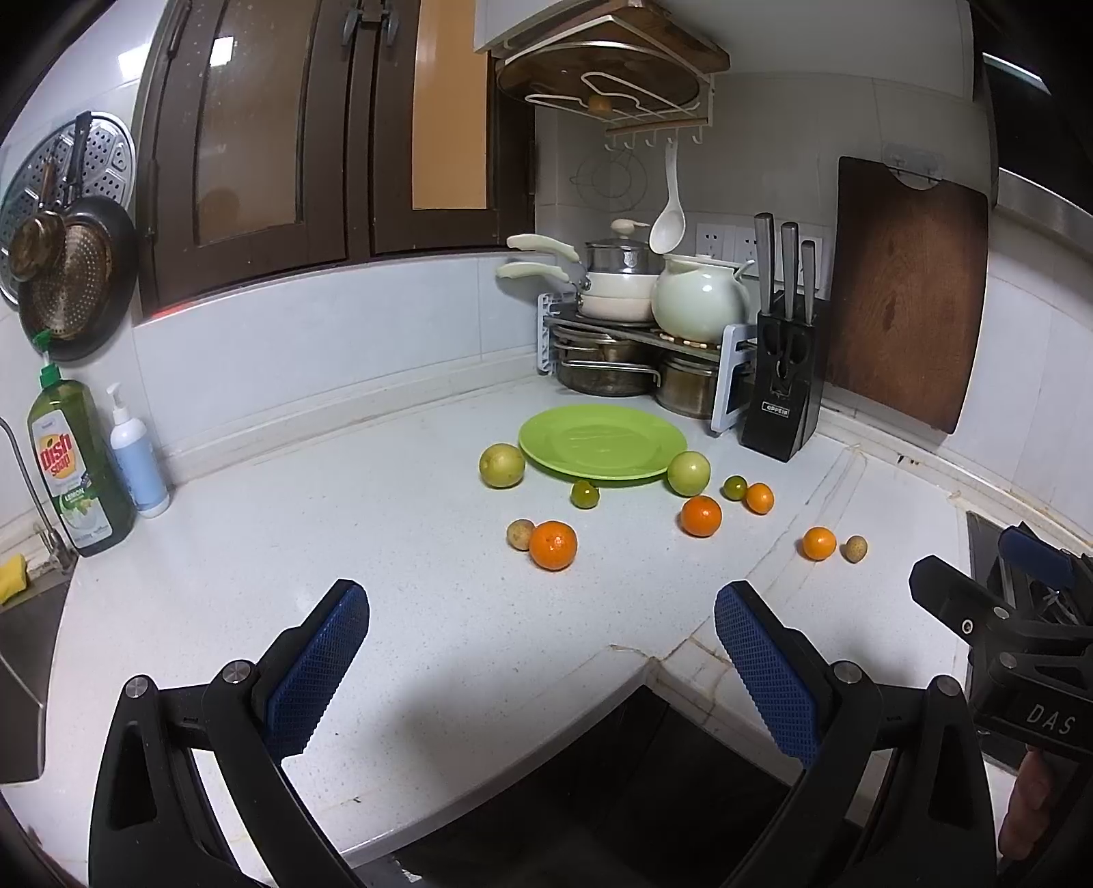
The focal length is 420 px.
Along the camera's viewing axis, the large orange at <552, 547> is 33.8 cm out.
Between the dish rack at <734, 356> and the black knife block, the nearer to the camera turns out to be the black knife block.
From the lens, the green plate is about 56.3 cm away.
